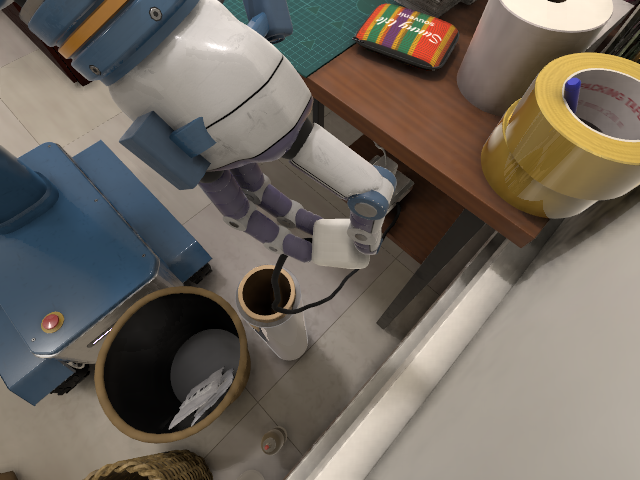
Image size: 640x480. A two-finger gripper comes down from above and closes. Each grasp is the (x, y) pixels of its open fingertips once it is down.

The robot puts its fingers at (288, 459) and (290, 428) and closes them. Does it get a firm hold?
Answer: No

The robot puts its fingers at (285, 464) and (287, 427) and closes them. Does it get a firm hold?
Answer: No

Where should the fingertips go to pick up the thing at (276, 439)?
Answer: [[259, 432], [280, 456]]

